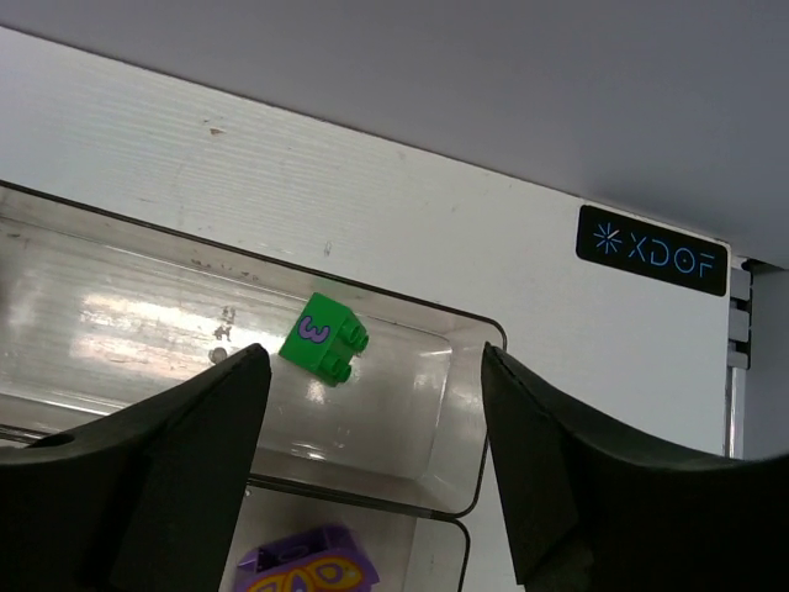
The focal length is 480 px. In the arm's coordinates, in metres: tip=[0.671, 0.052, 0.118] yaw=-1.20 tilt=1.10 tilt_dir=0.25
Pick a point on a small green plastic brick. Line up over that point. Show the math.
Small green plastic brick: pixel (327, 336)
Spot straight below the gripper: (340, 371)
Offset right in the picture ≈ -0.008 m
Offset up in the picture ≈ 0.015 m
Picture right, in the arm's axes = (cos(yaw), sin(yaw)) = (cos(-1.20), sin(-1.20)) = (0.362, -0.932)
Picture up, in the arm's axes = (-sin(yaw), cos(yaw)) = (0.932, 0.362)
Move = offset right * picture right + offset up * picture up = -0.008 * (0.362, -0.932) + 0.015 * (0.932, 0.362) = (0.011, 0.013) m
Goal = tip + move = (0.671, 0.052) + (0.011, 0.013) = (0.682, 0.065) m
Length of the move = sqrt(0.011^2 + 0.013^2) = 0.017 m
Lined up already (within 0.02 m)? 0.017 < 0.02, so yes
